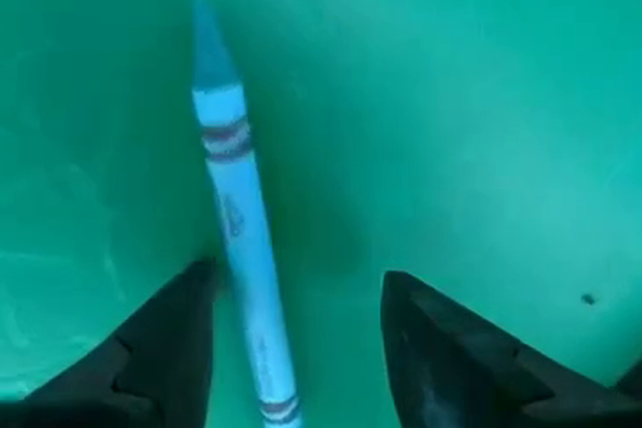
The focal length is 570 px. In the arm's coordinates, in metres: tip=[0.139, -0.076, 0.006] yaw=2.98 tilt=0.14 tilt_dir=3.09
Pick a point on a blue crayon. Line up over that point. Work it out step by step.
Blue crayon: at (241, 224)
Where the gripper would land: (284, 261)
Gap right in the picture ≈ -0.011 m
Gap up in the picture ≈ 0.013 m
Picture right, in the arm's axes = (cos(yaw), sin(yaw)) = (cos(2.98), sin(2.98)) = (-0.987, 0.161)
Picture up, in the arm's axes = (-sin(yaw), cos(yaw)) = (-0.161, -0.987)
Move = gap right × picture right + gap up × picture up = -0.011 × (-0.987, 0.161) + 0.013 × (-0.161, -0.987) = (0.009, -0.015) m
New position = tip + move = (0.139, -0.076) + (0.009, -0.015) = (0.148, -0.091) m
Distance to move = √(0.009² + (-0.015)²) = 0.017 m
Lined up before moving (within 0.02 m)? 0.017 < 0.02, so yes
